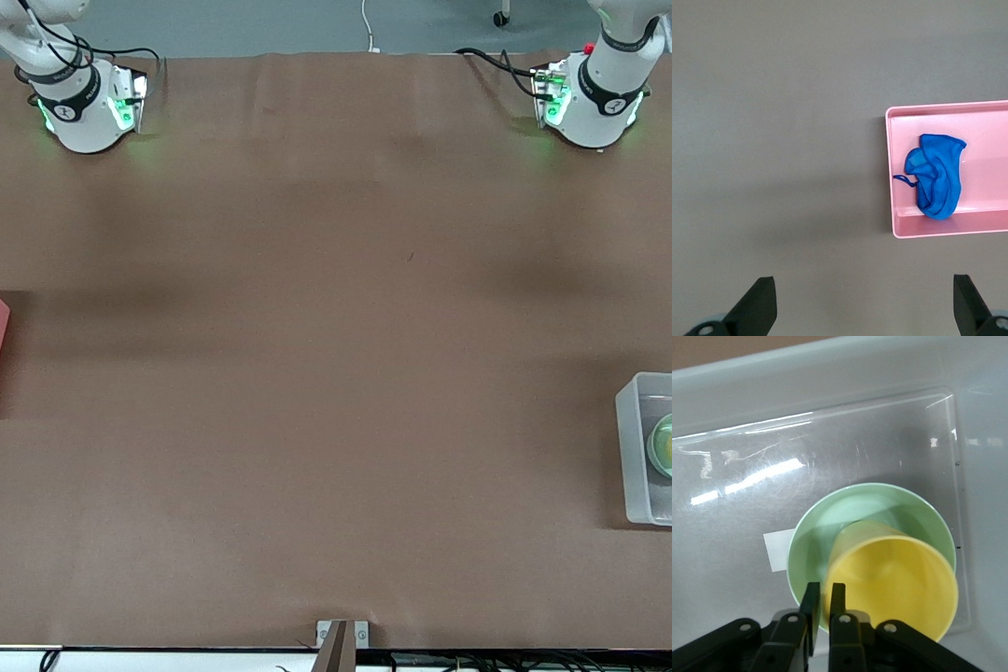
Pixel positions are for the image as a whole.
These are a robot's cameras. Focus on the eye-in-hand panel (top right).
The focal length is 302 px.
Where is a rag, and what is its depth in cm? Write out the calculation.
Position in the image: (936, 177)
Endpoints: (920, 209), (942, 134)
Size in the image = √((942 - 920)² + (209 - 134)²) = 78 px
Real size ≈ 16.2 cm
Distance = focal length × real size / size in the image = 302 × 16.2 / 78 = 62.7 cm
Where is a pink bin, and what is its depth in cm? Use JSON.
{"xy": [1007, 155], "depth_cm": 64.1}
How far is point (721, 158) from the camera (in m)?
0.65
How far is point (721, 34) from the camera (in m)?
0.61
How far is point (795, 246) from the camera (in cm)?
67.5
